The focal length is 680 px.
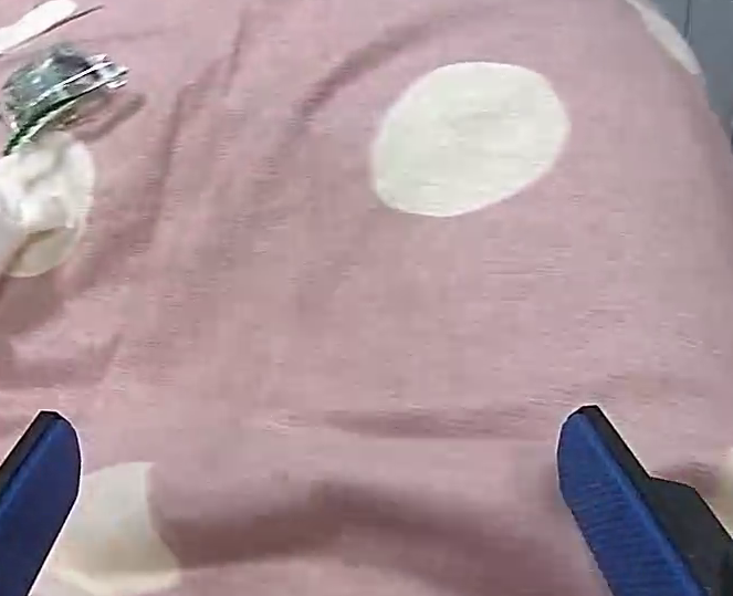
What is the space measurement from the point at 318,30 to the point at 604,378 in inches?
7.56

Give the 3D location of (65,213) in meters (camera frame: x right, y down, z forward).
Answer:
(-0.128, -0.034, 0.269)

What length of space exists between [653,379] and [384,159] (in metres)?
0.118

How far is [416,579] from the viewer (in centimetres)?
13.1

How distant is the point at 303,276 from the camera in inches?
8.98

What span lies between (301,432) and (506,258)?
74 mm

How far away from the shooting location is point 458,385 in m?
0.167

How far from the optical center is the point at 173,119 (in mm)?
273

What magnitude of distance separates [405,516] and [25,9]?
0.436 meters

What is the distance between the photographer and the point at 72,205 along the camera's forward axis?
0.886ft

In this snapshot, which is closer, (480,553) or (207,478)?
(480,553)

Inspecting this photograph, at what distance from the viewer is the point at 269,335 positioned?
22.6cm

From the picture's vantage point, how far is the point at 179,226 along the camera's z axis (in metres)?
0.262

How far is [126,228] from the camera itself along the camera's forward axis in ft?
0.874

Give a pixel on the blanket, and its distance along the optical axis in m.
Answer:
[363, 322], 0.201 m

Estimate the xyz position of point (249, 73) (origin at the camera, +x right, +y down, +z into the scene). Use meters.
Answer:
(-0.049, -0.094, 0.272)

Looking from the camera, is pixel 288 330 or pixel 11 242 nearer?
pixel 288 330

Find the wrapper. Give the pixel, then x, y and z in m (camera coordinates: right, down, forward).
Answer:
(58,89), at (-0.141, -0.094, 0.278)

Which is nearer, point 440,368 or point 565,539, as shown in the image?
point 565,539
